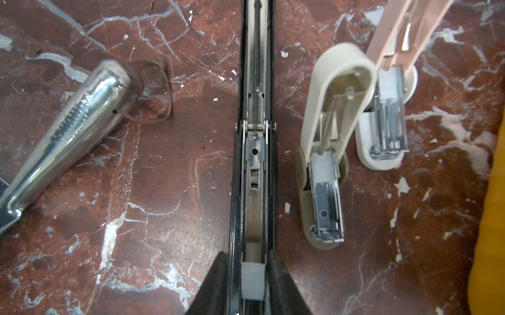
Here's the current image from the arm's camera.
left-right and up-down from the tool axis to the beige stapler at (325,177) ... Right by 5.1 cm; up by 2.7 cm.
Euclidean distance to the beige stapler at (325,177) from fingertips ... 6.7 cm.
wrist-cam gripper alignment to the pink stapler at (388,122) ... Right by 9.5 cm; up by 5.5 cm.
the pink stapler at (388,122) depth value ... 11.6 cm.
